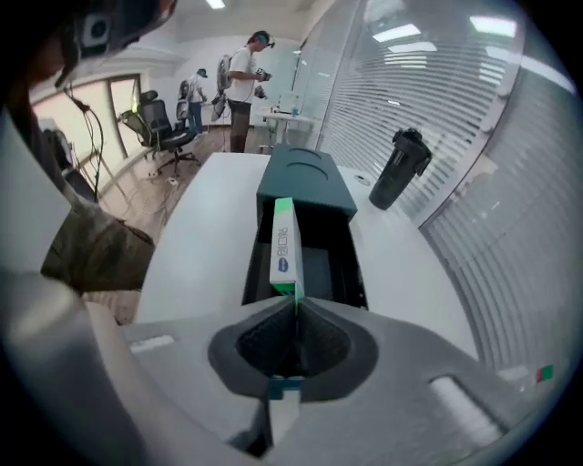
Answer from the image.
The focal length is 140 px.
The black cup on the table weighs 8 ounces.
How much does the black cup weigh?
8 ounces
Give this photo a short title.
Gripper handling a box in an office
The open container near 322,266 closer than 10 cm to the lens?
No
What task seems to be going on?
A gripper seems to be moving a slim white and green box into or out of a dark container on a white table.
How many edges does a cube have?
12 edges
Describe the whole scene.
A gripper reaches over a white table towards a dark container with a slim white and green box at it, and a black cup stands nearby. Behind the table are people wearing caps, an office chair and a wooden-looking floor. Glass panels with blinds line the right side.
